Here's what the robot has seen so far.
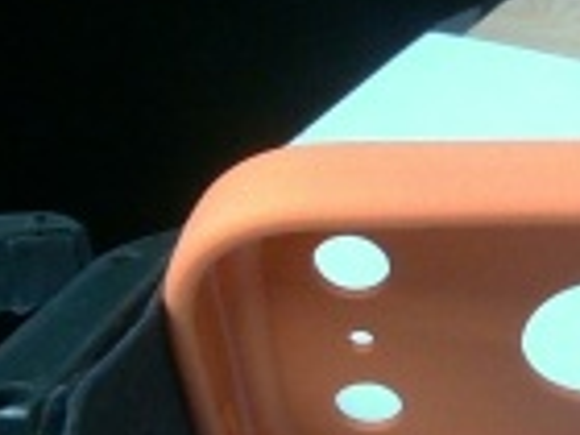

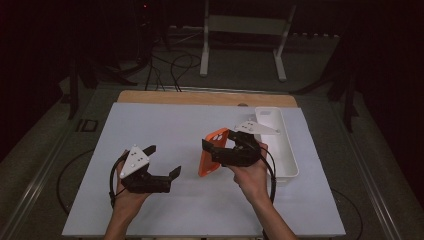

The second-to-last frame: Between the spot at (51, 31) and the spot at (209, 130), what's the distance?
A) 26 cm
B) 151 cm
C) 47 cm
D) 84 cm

A

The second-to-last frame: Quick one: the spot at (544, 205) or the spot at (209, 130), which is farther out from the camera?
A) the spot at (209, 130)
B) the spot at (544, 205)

A

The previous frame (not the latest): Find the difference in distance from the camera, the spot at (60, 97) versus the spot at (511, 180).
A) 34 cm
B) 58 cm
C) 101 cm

C

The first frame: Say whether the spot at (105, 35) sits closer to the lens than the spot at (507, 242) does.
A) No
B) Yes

A

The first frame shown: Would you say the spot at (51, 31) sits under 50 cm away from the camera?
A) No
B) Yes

A

